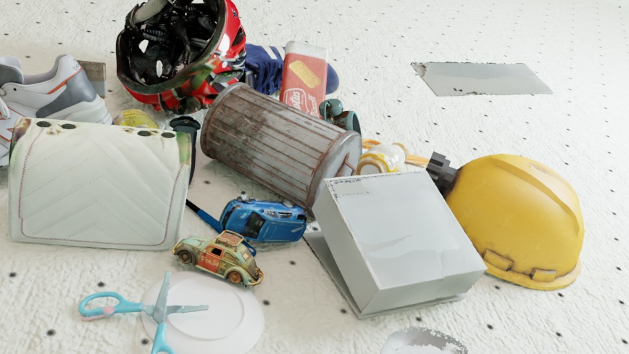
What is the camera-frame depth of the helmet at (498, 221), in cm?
95.2
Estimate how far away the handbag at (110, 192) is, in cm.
78.0
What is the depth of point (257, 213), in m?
0.815
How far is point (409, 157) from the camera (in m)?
1.104
